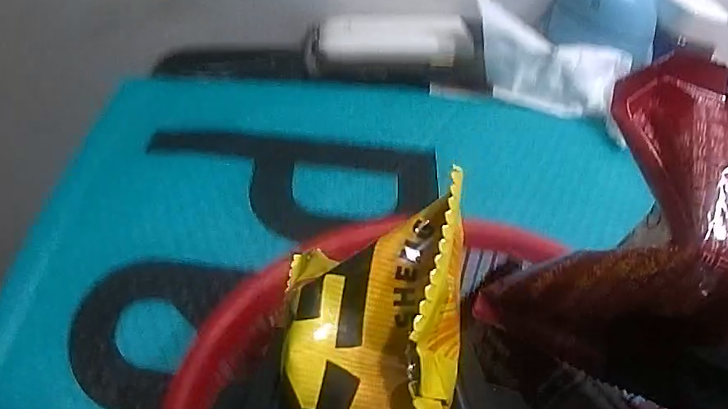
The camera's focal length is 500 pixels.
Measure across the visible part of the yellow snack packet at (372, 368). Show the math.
Physical size ≈ 3.3 cm
Endpoints: (279, 369), (457, 368)
Size in pixels = √((457 − 279)² + (369 − 368)²) = 178 px
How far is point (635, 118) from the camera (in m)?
0.091
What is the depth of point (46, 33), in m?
0.382
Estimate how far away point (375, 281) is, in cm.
9.4
